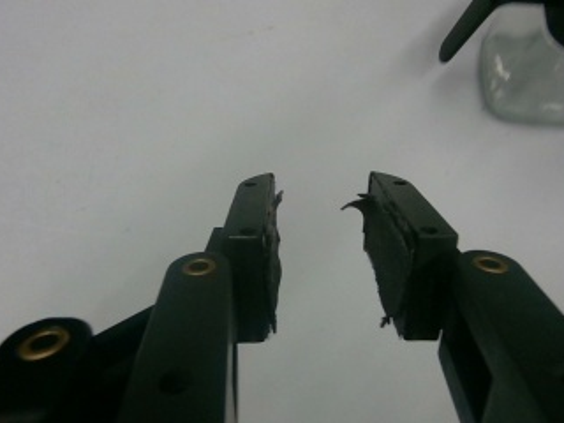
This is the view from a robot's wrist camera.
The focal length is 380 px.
the spot at (499, 163) distance from viewpoint: 23.4 cm
the spot at (381, 314) camera distance: 21.1 cm
range to the spot at (406, 23): 26.8 cm
which farther the spot at (363, 300) or the spot at (385, 59): The spot at (385, 59)
camera depth of the spot at (541, 159): 23.3 cm
depth of the spot at (462, 205): 22.8 cm
